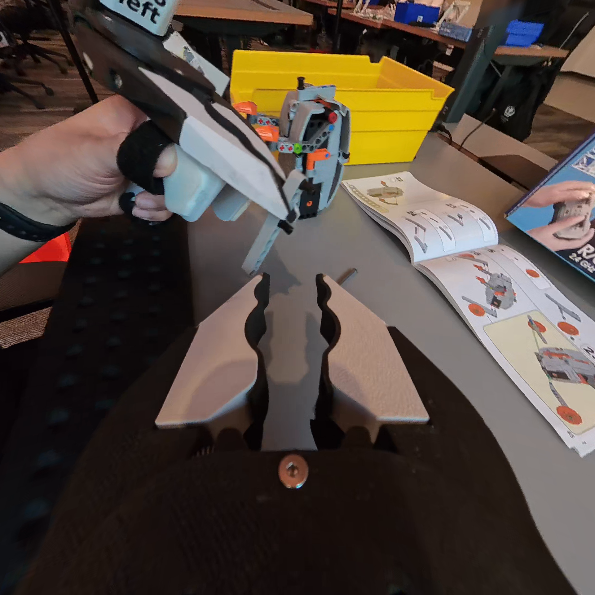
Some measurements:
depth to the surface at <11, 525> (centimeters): 11
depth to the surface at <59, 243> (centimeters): 83
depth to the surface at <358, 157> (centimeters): 40
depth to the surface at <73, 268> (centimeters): 21
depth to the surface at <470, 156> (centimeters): 48
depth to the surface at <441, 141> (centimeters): 50
